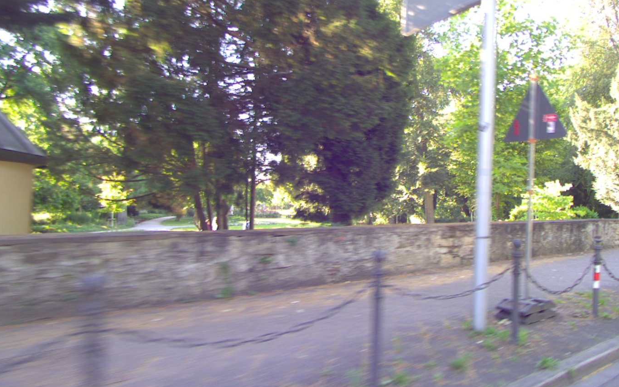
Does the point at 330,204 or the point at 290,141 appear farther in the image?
the point at 330,204

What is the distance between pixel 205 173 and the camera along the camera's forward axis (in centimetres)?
821

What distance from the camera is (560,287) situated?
7382 mm

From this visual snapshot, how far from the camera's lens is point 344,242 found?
7503 mm

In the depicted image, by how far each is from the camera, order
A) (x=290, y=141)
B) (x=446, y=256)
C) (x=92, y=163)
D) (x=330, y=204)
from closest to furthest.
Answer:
(x=290, y=141) < (x=446, y=256) < (x=330, y=204) < (x=92, y=163)

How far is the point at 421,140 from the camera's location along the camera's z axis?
120 ft

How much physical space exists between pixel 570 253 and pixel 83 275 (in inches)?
451

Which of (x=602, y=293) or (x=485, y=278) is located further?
(x=485, y=278)

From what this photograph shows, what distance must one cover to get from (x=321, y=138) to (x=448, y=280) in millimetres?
4281

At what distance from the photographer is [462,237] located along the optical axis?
9.27 meters

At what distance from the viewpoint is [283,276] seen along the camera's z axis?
6716 mm

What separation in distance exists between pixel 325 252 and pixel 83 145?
15.1 m

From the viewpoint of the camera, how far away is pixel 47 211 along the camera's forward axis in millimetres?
44479

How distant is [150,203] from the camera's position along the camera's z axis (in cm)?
1271

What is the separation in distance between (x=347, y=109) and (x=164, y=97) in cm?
295

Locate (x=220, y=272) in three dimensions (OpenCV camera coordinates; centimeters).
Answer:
(-121, 104, 614)

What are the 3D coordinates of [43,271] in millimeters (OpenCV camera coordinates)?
(-2878, 816, 4955)

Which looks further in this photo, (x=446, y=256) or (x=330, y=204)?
(x=330, y=204)

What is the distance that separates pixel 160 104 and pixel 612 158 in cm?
2096

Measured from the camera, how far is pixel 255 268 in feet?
21.3

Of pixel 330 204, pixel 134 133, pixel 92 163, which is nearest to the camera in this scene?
pixel 134 133

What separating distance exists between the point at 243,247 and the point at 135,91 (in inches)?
112

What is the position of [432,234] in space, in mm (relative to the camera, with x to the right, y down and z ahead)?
(2401, 781, 8784)
